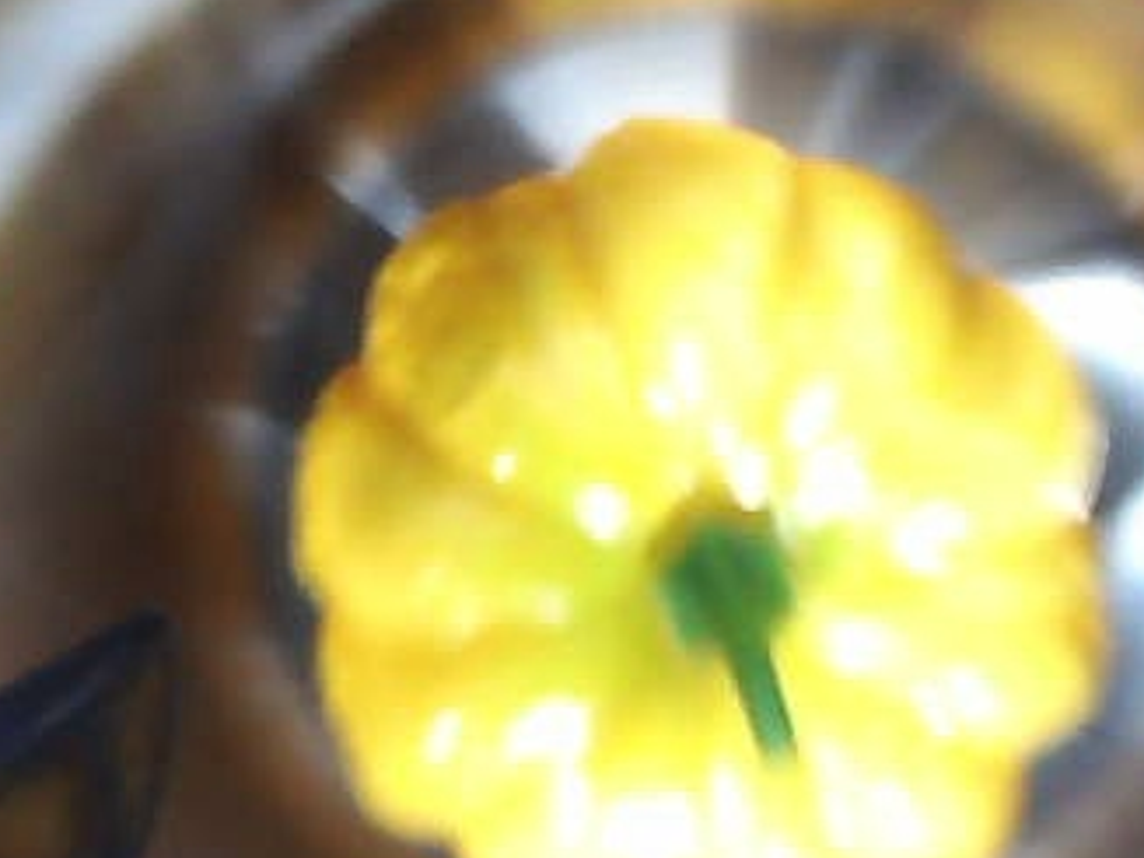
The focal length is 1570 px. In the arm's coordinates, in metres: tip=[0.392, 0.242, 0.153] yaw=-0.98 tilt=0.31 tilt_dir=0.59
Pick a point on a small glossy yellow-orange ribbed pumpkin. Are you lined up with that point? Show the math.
Small glossy yellow-orange ribbed pumpkin: at (708, 523)
Going straight down, the gripper lands at: (723, 614)
Offset right in the picture: about -0.001 m
Offset up in the picture: about 0.008 m
Picture right, in the arm's axes = (cos(yaw), sin(yaw)) = (cos(-0.98), sin(-0.98)) = (0.557, -0.830)
Picture up, in the arm's axes = (-sin(yaw), cos(yaw)) = (0.830, 0.557)
Move = offset right * picture right + offset up * picture up = -0.001 * (0.557, -0.830) + 0.008 * (0.830, 0.557) = (0.006, 0.005) m
Goal = tip + move = (0.392, 0.242) + (0.006, 0.005) = (0.398, 0.247) m
Length of the move = sqrt(0.006^2 + 0.005^2) = 0.008 m
Lined up (within 0.02 m)? 0.008 < 0.02, so yes
